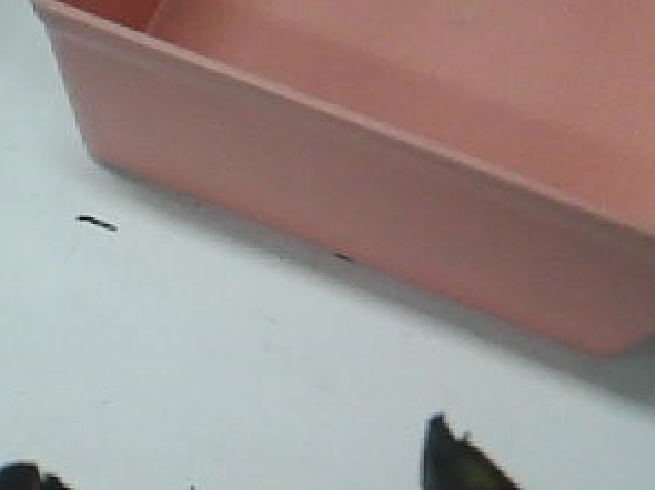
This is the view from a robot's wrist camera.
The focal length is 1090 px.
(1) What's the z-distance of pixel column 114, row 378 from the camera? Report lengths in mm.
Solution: 378 millimeters from the camera.
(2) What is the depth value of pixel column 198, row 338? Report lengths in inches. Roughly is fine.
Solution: That's 15 inches.
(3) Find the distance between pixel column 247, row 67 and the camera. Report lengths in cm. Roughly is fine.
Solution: I'd estimate 44 centimeters.
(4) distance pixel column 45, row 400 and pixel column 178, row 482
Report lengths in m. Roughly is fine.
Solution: Roughly 0.05 meters.
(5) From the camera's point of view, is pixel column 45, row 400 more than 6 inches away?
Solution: Yes.
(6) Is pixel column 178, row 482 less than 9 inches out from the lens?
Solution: No.
